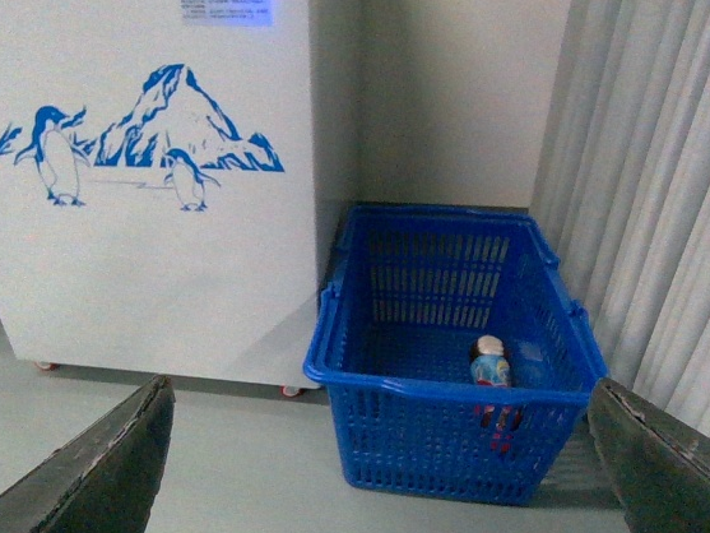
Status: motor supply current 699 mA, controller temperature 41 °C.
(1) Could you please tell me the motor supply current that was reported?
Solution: The reported motor supply current is 699 mA.
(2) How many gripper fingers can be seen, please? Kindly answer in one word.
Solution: Two
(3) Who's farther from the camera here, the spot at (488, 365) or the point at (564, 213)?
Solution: the point at (564, 213)
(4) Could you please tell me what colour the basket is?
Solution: Bright blue
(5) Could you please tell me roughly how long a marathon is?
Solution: A marathon is about 42.2 kilometres long.
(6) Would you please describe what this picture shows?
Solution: A plastic basket with a small item inside stands beside a large white cabinet decorated with penguins and a mountain, with a pale curtain on the right and gripper fingers at the lower edges.
